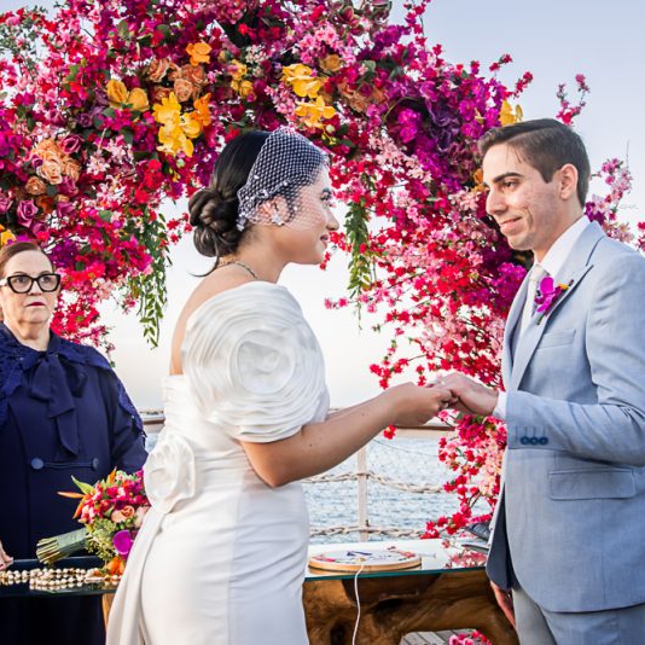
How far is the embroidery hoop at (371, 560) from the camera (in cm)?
285.0
